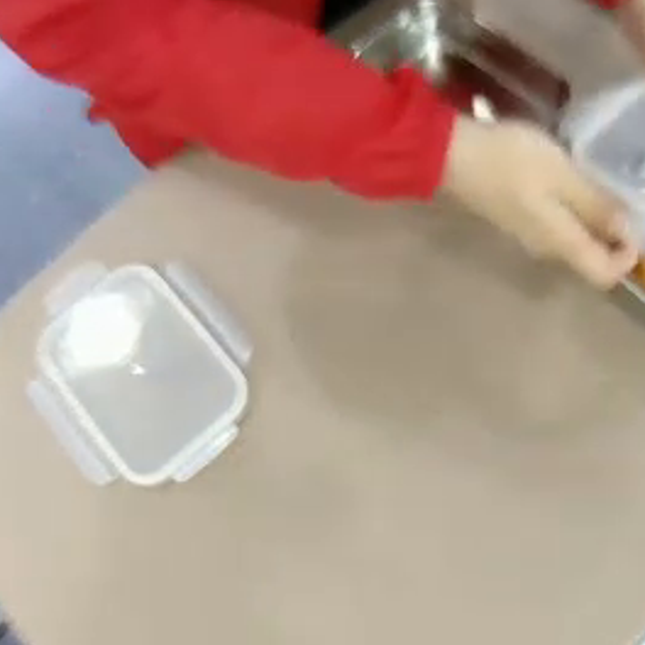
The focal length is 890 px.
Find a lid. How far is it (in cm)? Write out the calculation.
Position in the image: (145, 382)
Edge pixels: (80, 432), (202, 326)
Size in the image = √((202 - 80)² + (432 - 326)²) = 162 px
Physical size ≈ 13.9 cm
Depth = focal length · physical size / size in the image = 890 · 13.9 / 162 = 76.4 cm
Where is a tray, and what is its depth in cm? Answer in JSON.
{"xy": [467, 59], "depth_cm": 79.3}
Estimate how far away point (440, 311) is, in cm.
73.6
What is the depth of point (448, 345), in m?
0.73
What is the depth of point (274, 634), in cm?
67.0
